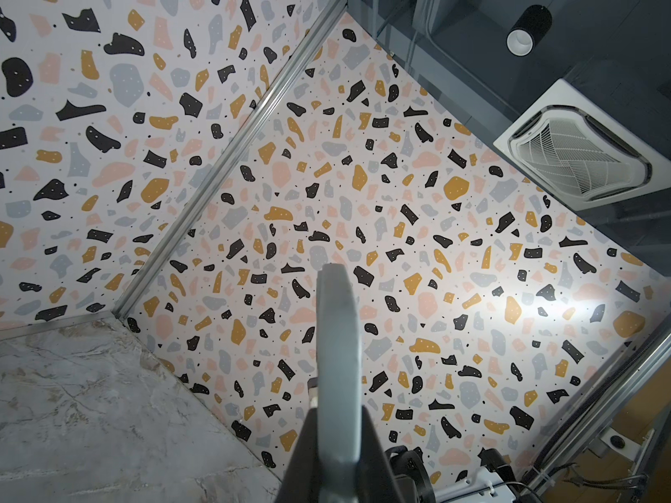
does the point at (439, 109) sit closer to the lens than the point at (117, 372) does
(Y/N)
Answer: N
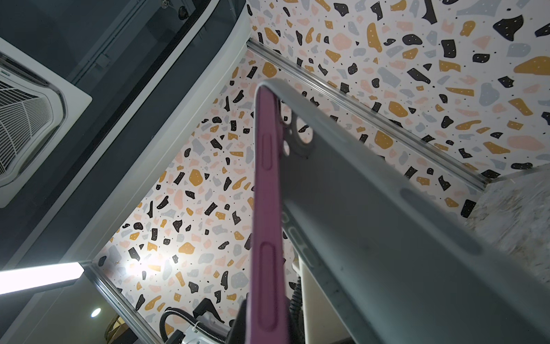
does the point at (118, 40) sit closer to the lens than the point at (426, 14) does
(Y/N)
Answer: N
